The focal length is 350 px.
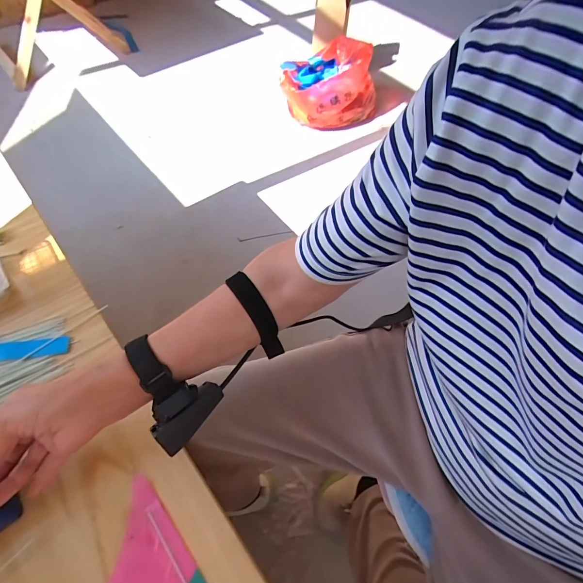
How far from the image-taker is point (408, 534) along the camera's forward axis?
459mm

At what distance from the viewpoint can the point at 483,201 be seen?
0.213 m

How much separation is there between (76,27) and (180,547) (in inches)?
88.20

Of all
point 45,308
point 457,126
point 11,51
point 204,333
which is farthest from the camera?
point 11,51

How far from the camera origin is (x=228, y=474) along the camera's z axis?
0.470 m

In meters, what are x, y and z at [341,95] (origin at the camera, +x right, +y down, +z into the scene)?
(0.193, -0.754, 1.360)

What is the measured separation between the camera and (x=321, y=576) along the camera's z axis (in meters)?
0.768

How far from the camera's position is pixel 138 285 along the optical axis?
1120 millimetres

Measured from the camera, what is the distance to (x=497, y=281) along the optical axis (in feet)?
0.783

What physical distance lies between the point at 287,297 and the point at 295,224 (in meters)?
1.257

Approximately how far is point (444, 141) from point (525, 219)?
6.5 centimetres

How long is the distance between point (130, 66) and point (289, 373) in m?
1.870

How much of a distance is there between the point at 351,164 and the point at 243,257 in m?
0.656

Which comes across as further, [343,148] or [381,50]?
[381,50]

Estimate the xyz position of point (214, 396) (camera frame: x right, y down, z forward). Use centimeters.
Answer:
(-7.5, 10.2, 34.1)

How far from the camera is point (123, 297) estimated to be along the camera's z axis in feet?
3.589

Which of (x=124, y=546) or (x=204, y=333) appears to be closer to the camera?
(x=204, y=333)

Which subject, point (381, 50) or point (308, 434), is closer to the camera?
point (308, 434)

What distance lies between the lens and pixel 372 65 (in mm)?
1572

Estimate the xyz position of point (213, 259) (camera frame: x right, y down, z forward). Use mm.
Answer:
(-266, -108, 1198)

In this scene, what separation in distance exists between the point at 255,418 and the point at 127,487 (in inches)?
6.26

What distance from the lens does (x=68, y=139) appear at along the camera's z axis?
4.337 ft

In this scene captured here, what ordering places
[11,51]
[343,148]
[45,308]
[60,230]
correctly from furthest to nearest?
[11,51], [343,148], [60,230], [45,308]
